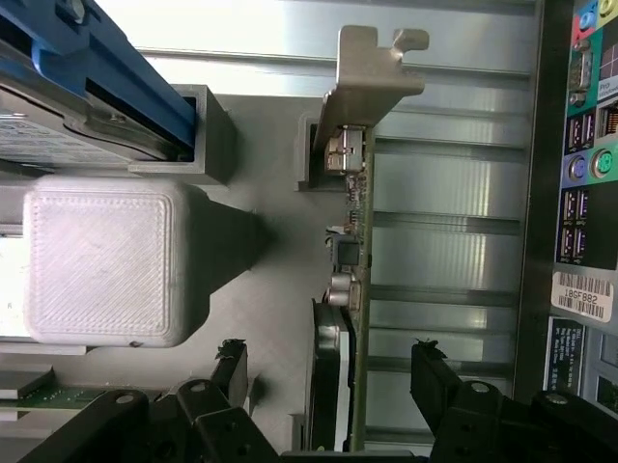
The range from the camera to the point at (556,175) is 186 millimetres.
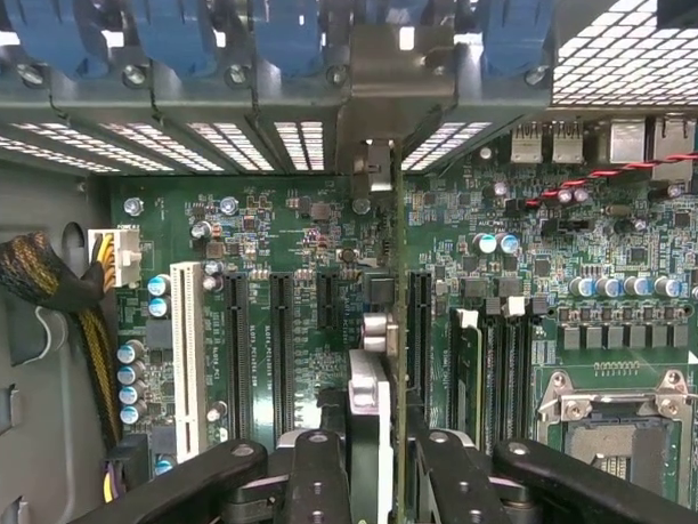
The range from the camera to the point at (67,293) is 137 millimetres.
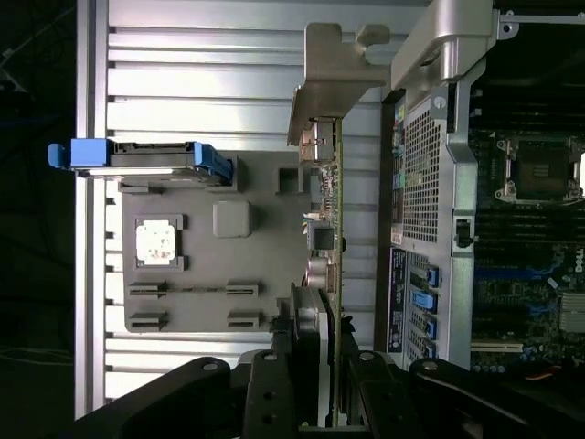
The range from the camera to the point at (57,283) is 1254 millimetres.
